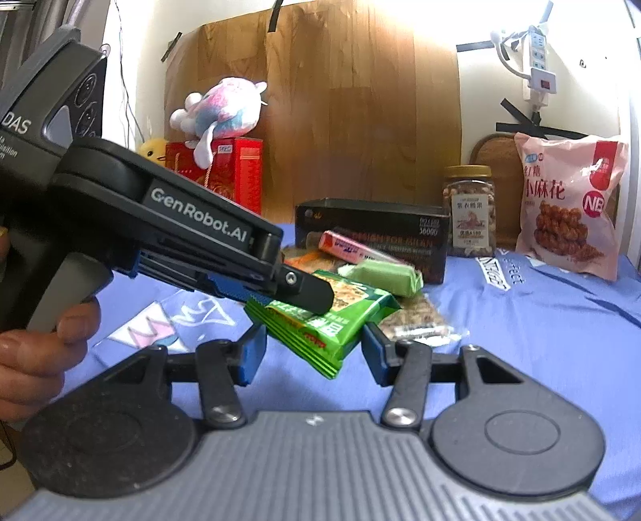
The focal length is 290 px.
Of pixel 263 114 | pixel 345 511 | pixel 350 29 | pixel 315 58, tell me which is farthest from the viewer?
pixel 263 114

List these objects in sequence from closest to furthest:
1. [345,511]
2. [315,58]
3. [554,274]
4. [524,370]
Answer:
[345,511]
[524,370]
[554,274]
[315,58]

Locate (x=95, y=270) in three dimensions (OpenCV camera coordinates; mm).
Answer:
(-78, 5, 88)

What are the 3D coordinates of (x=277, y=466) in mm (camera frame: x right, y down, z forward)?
(-6, 35, 41)

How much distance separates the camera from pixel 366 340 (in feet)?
0.42

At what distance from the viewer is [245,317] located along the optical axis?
0.28 meters

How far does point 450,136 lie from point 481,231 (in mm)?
196

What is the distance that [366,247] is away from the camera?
0.35 metres

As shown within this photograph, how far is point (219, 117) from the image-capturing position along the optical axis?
49.9 centimetres

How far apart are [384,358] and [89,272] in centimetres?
11.1

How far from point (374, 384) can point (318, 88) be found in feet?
1.87

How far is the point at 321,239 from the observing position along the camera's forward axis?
36.5 cm

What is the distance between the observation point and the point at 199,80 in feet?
2.09

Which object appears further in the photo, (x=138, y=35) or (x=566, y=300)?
(x=138, y=35)

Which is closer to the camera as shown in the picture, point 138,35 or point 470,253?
point 470,253

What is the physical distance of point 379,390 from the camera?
0.18 meters

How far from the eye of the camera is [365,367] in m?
0.21

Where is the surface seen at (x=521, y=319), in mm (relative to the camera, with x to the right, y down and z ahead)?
(211, 62, 243)

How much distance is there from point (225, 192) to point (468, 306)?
1.551 feet

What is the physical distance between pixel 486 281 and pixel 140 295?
41.5cm

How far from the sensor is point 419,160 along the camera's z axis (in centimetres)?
53.0

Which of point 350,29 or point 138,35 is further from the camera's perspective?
point 138,35

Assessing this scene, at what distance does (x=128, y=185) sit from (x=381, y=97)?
0.56 meters
